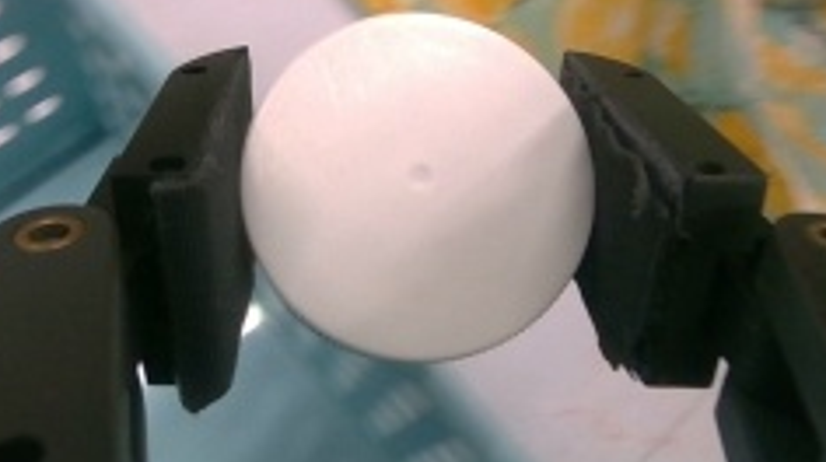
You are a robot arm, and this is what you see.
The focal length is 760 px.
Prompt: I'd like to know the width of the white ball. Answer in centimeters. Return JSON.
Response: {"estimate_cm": 3.8}

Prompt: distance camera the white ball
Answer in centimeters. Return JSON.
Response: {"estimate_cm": 7.8}

